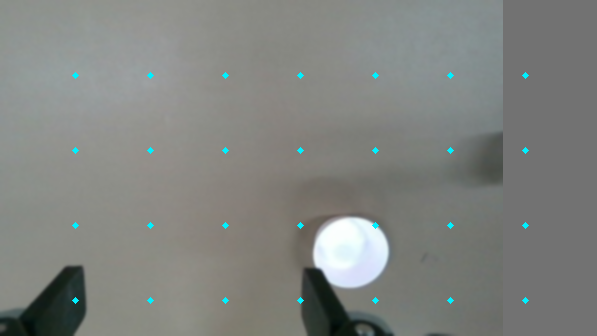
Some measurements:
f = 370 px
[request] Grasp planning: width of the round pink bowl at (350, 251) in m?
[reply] 0.123 metres
